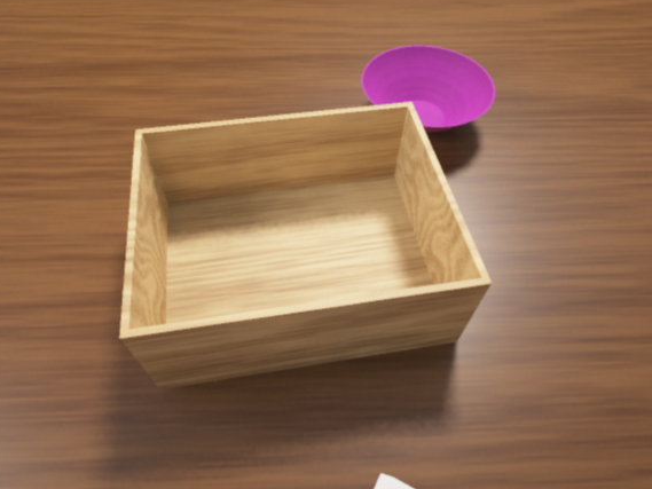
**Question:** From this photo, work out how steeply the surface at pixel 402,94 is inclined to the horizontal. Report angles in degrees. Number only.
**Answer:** 42

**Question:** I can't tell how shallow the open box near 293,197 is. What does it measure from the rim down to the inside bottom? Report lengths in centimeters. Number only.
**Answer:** 6.2

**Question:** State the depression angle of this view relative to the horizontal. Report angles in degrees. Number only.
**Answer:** 54

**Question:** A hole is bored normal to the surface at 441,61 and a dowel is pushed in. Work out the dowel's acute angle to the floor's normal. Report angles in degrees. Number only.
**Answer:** 49

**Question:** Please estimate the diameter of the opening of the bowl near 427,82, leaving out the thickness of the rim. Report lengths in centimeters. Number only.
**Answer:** 9.9

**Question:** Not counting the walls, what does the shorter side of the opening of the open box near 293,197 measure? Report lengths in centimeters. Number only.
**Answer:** 12.9

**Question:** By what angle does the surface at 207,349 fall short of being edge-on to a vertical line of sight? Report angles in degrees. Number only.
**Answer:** 0

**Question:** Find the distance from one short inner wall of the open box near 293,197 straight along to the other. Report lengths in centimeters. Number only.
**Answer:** 16.3

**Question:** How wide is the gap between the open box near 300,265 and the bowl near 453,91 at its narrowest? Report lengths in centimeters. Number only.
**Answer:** 1.9

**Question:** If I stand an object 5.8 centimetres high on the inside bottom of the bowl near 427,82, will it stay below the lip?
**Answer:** no

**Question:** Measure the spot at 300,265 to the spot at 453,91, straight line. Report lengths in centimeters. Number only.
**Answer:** 20.7

